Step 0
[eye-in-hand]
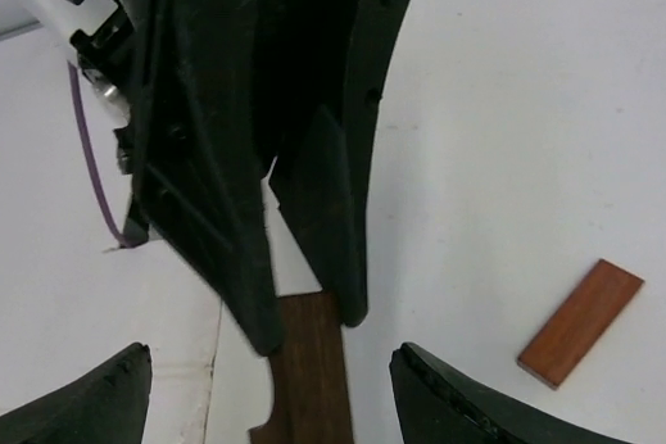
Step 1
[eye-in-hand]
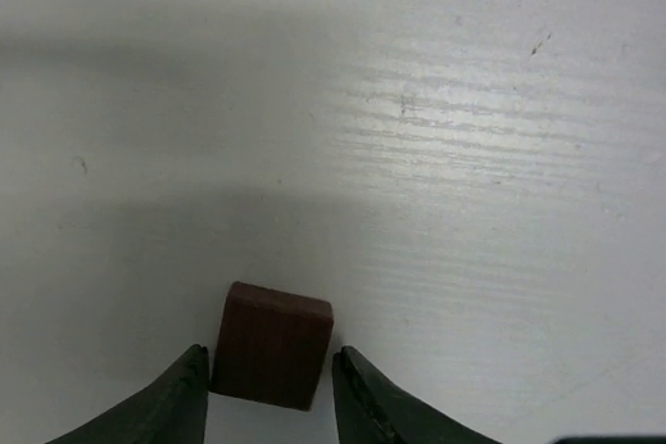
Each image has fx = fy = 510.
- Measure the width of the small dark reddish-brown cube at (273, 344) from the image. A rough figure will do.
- Around 3 cm.
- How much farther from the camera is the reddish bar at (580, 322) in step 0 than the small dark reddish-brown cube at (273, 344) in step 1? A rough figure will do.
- 18 cm.
